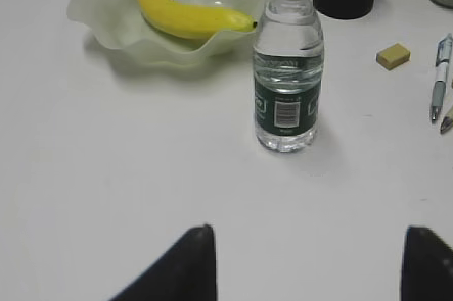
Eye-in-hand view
[INFO] distance from camera to the bottle: 383 millimetres.
[INFO] lateral move to align with the bottle: 10 millimetres to the left.
